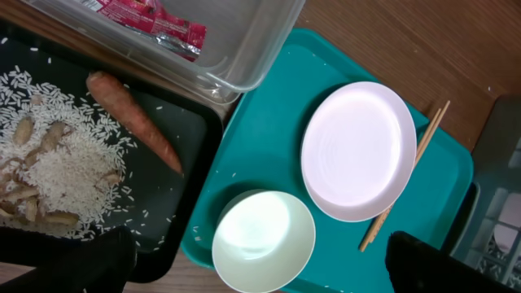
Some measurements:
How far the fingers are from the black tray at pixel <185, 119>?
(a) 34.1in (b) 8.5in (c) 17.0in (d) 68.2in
(b) 8.5in
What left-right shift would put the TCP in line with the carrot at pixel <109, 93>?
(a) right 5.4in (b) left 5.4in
(b) left 5.4in
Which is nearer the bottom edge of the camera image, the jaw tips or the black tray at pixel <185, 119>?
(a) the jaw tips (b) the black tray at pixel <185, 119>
(a) the jaw tips
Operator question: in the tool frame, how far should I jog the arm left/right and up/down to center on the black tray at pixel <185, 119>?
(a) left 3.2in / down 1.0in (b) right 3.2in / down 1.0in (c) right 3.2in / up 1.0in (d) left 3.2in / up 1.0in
(a) left 3.2in / down 1.0in
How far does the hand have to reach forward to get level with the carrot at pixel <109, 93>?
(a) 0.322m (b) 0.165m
(b) 0.165m
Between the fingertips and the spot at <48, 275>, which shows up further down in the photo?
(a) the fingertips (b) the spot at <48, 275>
(b) the spot at <48, 275>
